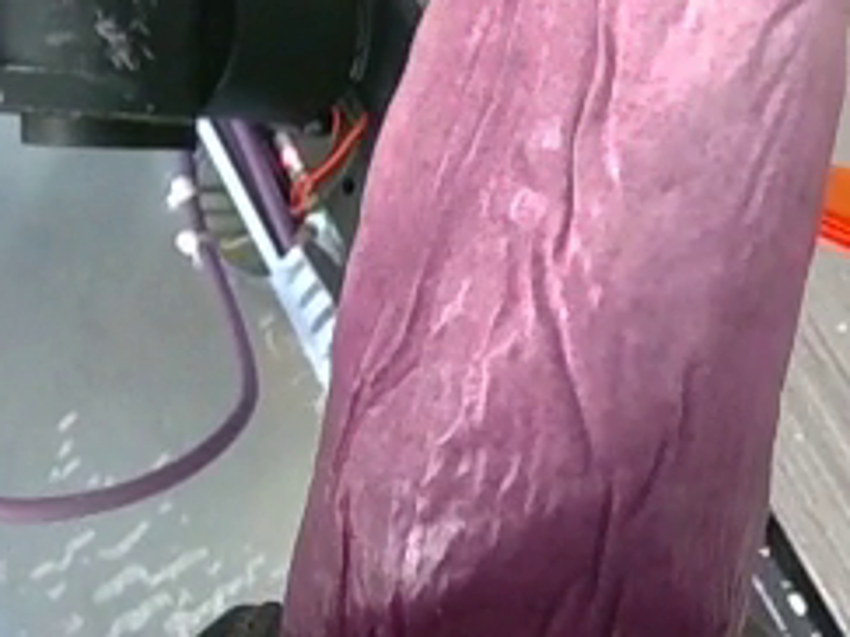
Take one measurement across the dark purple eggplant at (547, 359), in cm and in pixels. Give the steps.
Physical span: about 3.7 cm
Opposite edges: (340, 318), (779, 407)
Span in pixels = sqrt((779 - 340)^2 + (407 - 318)^2) = 448 px
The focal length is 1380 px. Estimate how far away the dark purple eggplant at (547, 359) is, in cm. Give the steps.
Distance = focal length * physical span / span in pixels = 1380 * 3.7 / 448 = 11.4 cm
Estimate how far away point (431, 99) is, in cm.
11.1
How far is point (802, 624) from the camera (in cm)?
38.7
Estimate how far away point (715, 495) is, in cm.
11.3
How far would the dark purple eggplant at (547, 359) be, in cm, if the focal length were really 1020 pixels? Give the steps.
Distance = focal length * physical span / span in pixels = 1020 * 3.7 / 448 = 8.4 cm
